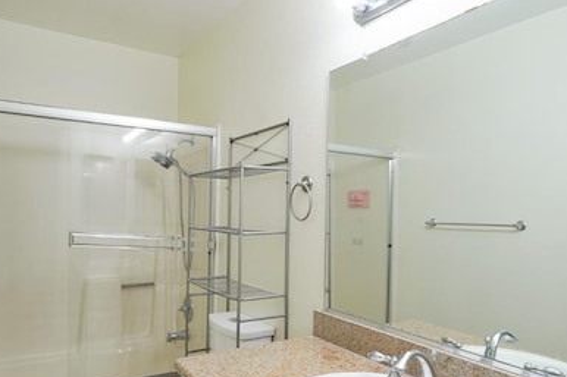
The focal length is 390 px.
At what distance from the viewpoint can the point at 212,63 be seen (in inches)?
103

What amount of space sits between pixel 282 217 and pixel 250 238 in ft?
1.21

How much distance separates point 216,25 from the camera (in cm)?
256

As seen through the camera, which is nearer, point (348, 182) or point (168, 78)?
point (348, 182)

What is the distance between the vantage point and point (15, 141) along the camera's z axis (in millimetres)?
2376

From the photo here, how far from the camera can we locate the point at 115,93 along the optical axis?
2897mm

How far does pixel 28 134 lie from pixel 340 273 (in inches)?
83.5

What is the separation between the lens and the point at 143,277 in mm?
2547

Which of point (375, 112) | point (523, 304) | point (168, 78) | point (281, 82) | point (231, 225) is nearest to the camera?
point (523, 304)

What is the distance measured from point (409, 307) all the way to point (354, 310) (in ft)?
0.78

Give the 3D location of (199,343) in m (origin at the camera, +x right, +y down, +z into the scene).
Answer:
(-0.56, 1.04, 2.48)

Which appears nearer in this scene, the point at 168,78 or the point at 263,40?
the point at 263,40

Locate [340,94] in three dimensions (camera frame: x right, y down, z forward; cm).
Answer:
(22, -36, 158)

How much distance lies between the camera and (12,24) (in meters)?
2.53

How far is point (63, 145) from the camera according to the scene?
241cm

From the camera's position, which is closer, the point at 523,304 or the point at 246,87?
the point at 523,304

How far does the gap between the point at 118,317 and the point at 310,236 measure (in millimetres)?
1575

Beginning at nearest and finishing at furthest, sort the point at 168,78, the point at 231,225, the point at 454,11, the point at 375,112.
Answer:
1. the point at 454,11
2. the point at 375,112
3. the point at 231,225
4. the point at 168,78

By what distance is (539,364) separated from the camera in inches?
37.2

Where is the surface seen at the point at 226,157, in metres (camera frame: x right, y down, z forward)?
(-0.36, -0.18, 2.40)

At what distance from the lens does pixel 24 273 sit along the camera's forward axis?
239 cm

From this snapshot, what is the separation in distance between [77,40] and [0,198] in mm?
1220

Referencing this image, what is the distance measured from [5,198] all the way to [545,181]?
9.15ft
